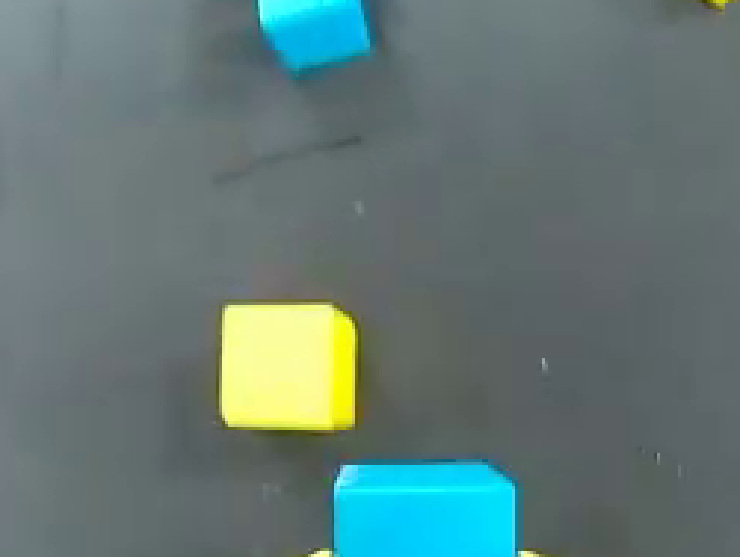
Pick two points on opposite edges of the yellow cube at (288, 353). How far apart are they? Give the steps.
Real size ≈ 3.3 cm
Endpoints: (288, 303), (288, 431)
Apparent size = 431 - 303 = 128 px
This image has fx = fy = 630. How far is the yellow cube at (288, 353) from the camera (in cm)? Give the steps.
Depth = focal length × real size / apparent size = 630 × 3.3 / 128 = 16.2 cm
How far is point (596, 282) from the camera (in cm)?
18.4
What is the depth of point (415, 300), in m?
0.188
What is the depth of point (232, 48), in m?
0.203
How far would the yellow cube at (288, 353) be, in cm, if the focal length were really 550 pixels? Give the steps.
Depth = focal length × real size / apparent size = 550 × 3.3 / 128 = 14.2 cm
